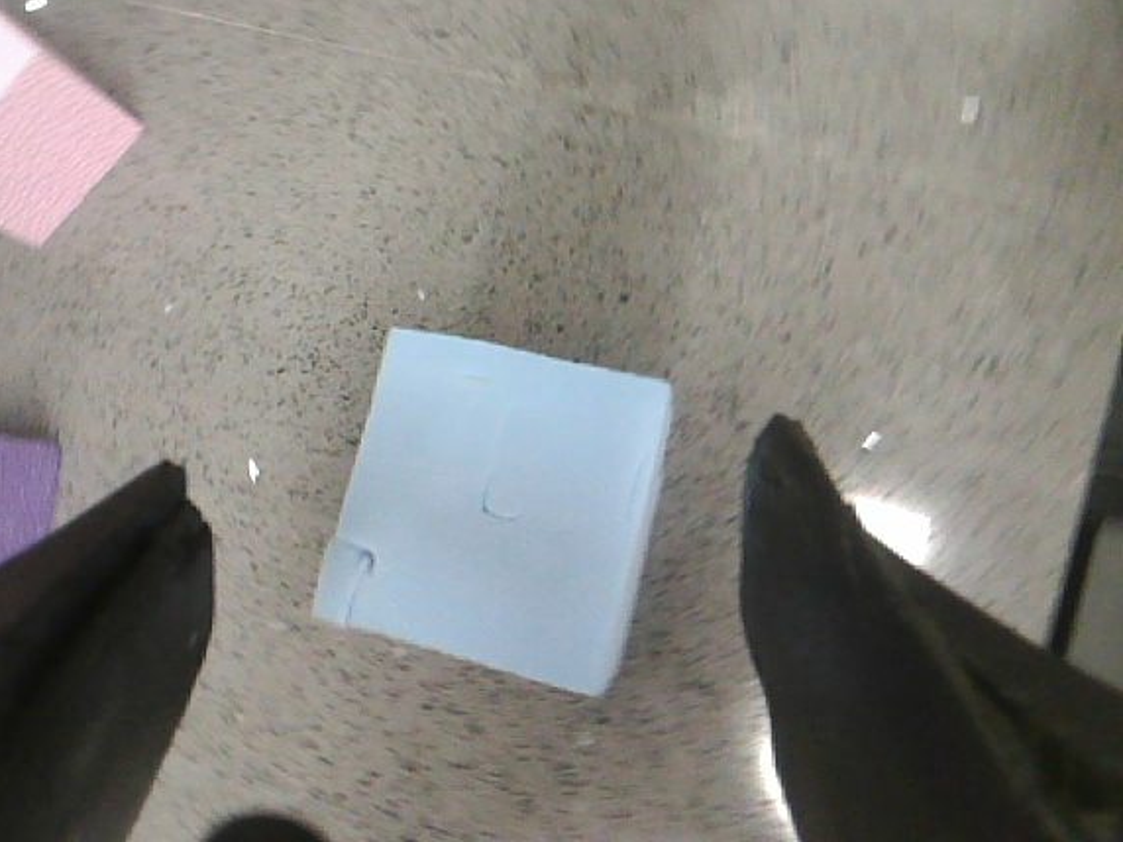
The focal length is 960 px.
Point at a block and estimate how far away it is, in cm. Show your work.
Location: (487, 546)
Endpoints: (461, 656), (536, 355)
Apparent size = √((536 - 461)² + (656 - 355)²) = 310 px
True size ≈ 5.9 cm
Distance = focal length × true size / apparent size = 960 × 5.9 / 310 = 18.3 cm
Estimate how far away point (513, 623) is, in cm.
18.1
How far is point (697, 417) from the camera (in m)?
0.299
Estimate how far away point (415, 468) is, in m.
0.191
